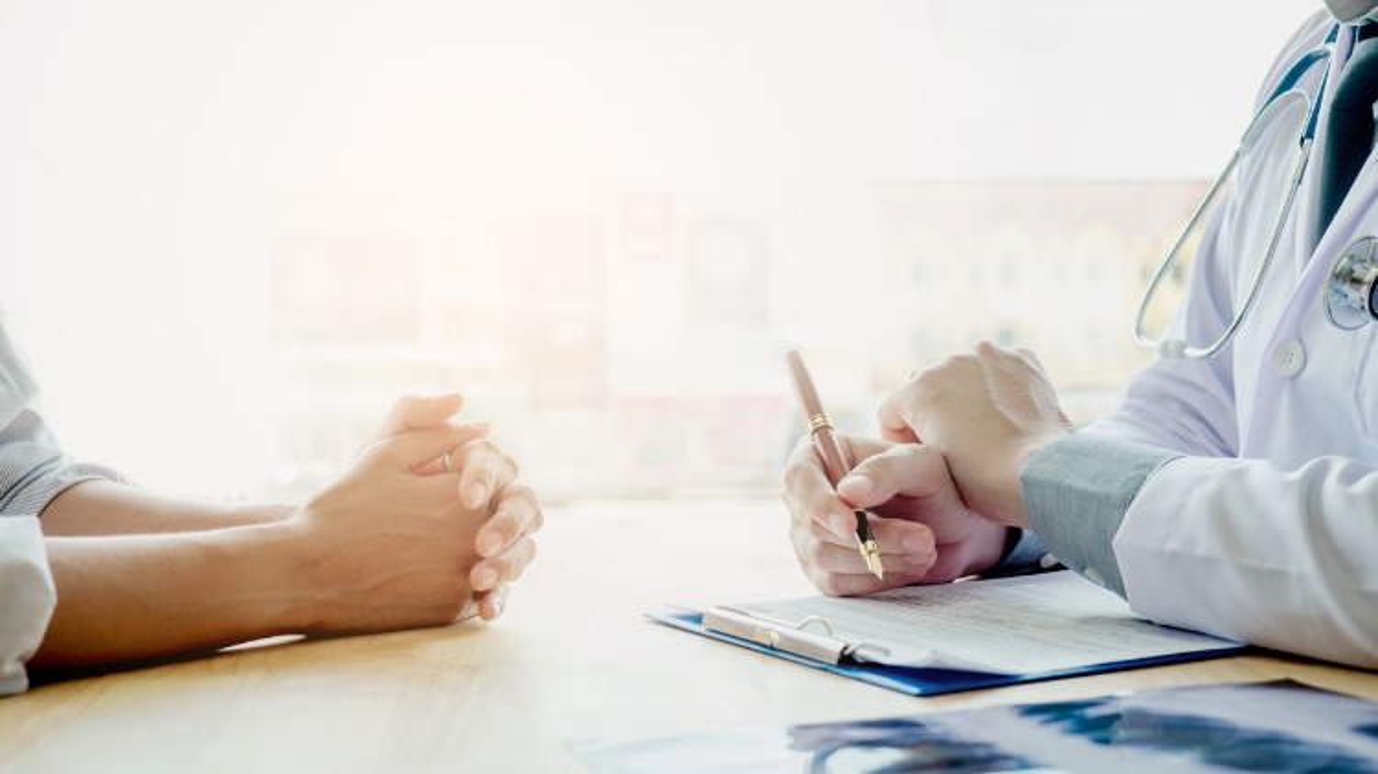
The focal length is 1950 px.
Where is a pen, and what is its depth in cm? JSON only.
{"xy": [831, 453], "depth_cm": 118.2}
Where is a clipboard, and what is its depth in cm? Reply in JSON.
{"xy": [910, 677], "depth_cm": 89.9}
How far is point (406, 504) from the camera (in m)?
1.11
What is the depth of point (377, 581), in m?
1.07
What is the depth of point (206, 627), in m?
1.01
